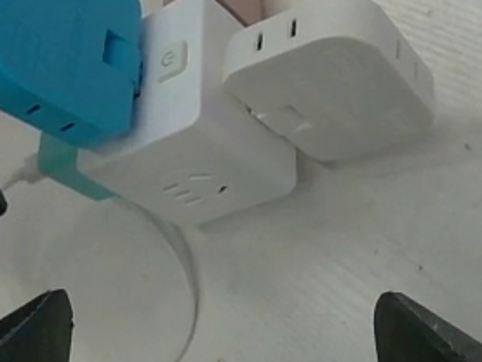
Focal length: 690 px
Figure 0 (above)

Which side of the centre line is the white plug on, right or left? right
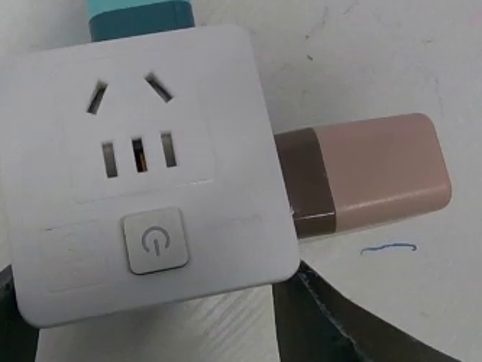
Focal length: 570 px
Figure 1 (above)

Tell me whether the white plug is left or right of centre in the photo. left
